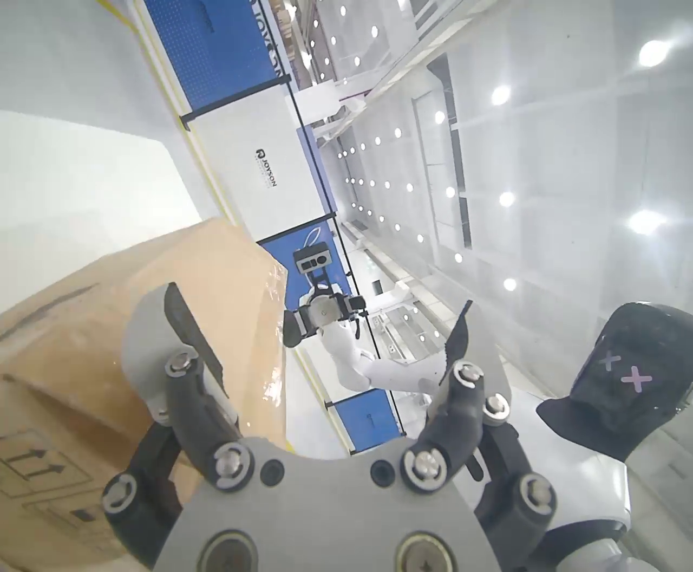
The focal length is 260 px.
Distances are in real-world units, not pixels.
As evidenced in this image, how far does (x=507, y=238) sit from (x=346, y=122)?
463.3 cm

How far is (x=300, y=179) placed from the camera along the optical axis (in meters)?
2.86

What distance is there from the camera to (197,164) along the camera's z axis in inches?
103.45

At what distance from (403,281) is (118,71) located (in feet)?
20.28

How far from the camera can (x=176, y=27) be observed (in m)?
2.15

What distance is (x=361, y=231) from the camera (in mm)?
7598

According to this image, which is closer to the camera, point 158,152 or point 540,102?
point 158,152

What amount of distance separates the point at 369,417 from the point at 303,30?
8146 mm

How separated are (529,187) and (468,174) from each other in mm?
1177

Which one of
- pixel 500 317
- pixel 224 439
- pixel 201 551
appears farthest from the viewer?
pixel 500 317

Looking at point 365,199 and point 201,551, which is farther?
point 365,199

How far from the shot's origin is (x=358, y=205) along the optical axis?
25.052 ft

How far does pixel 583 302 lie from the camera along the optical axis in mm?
3853

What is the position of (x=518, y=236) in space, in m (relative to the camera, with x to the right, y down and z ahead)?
(3.313, -0.949, 4.450)

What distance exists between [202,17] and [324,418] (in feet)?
15.62

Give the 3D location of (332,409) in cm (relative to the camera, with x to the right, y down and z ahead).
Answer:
(2.1, 190.9, 414.6)

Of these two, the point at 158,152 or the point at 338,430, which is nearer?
the point at 158,152

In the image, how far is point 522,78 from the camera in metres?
3.48

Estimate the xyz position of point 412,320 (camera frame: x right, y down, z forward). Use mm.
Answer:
(2064, 752, 6550)

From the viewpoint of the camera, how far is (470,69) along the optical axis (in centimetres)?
404.9

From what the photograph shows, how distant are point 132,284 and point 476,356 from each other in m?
0.17

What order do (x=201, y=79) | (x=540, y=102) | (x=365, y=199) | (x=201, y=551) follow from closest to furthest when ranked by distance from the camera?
(x=201, y=551), (x=201, y=79), (x=540, y=102), (x=365, y=199)

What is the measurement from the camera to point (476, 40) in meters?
3.80
